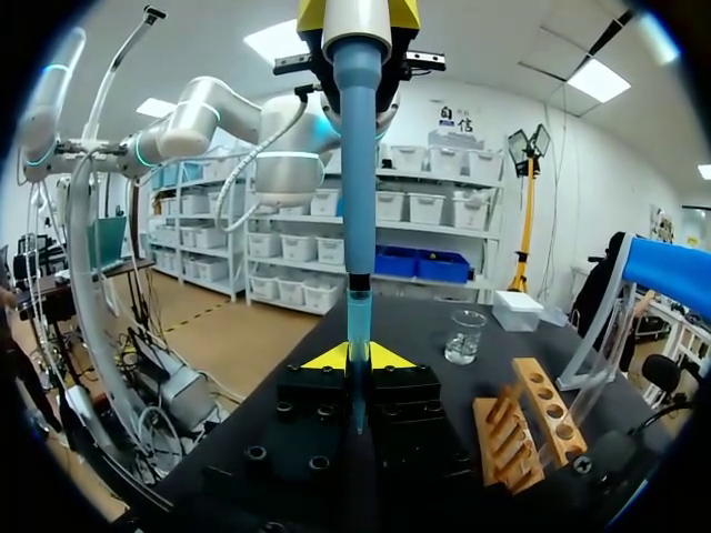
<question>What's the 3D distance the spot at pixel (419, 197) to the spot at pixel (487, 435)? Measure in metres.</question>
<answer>1.723 metres</answer>
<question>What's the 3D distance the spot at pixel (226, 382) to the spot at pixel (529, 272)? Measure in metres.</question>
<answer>2.832 metres</answer>
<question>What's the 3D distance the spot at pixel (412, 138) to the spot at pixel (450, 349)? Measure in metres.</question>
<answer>2.275 metres</answer>
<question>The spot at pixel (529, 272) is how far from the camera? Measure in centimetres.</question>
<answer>201.5 centimetres</answer>
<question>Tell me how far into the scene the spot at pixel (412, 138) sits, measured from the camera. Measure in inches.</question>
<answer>83.7 inches</answer>
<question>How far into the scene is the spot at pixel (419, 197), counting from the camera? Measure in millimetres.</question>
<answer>1730 millimetres</answer>
